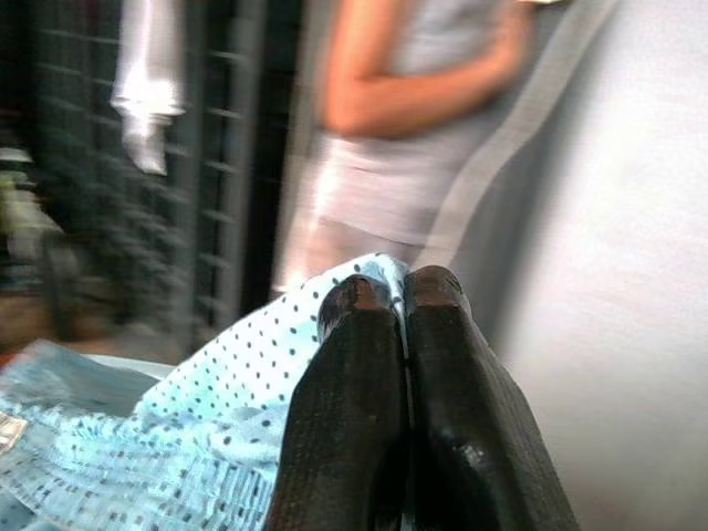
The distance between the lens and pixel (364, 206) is 23.8 in.
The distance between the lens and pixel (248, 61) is 35.5 in.
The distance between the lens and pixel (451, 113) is 20.8 in.
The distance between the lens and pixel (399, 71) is 19.9 in.
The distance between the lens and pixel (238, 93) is 37.8 in.
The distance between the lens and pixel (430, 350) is 2.6 in.
